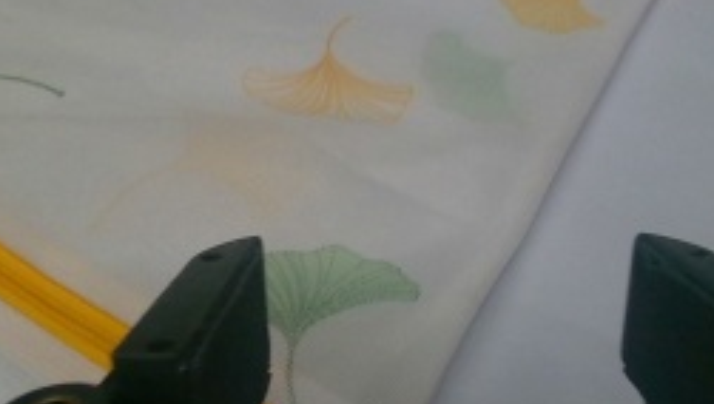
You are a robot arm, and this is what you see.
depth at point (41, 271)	7.1 inches
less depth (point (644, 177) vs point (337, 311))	point (337, 311)
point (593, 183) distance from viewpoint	8.1 inches
